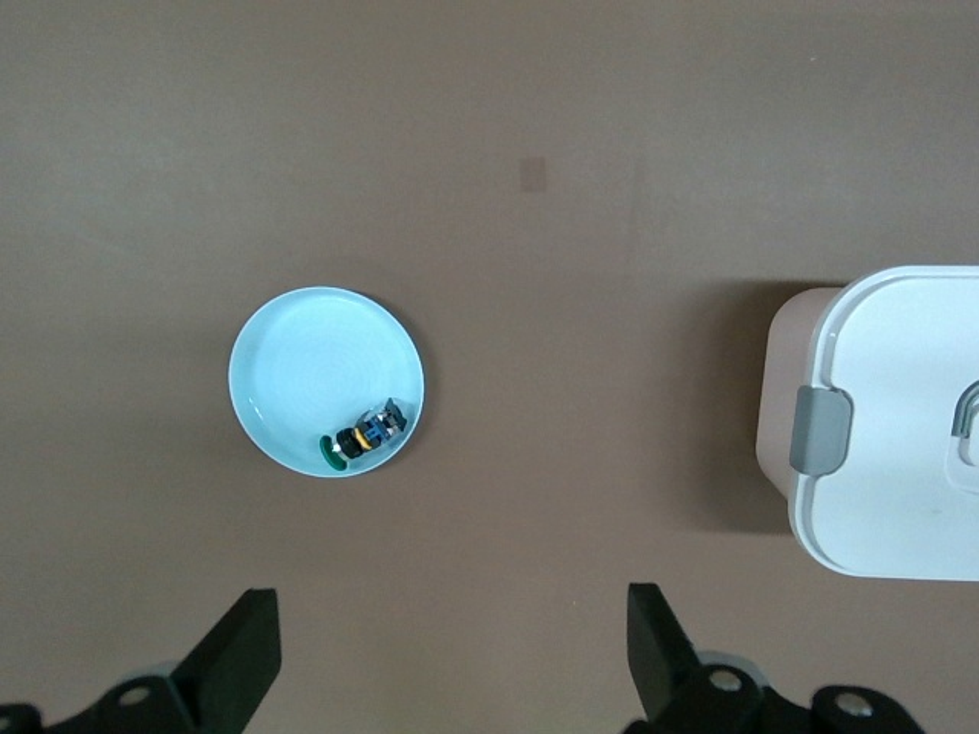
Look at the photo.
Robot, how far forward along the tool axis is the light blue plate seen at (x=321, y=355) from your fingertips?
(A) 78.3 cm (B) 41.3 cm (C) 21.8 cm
(B)
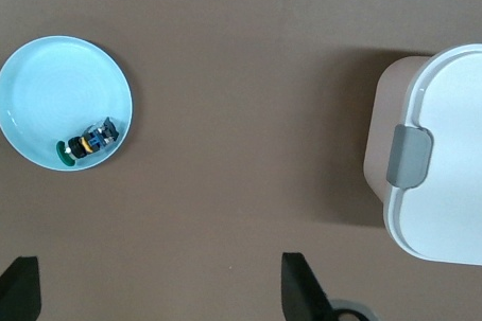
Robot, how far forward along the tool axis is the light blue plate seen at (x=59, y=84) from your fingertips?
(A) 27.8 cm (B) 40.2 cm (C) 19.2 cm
(B)
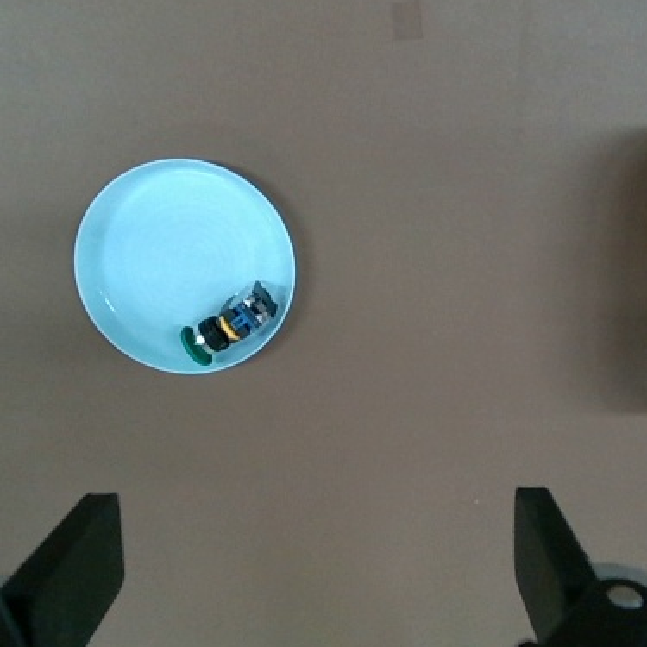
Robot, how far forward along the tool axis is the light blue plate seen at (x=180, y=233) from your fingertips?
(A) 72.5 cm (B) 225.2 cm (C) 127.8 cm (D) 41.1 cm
(D)
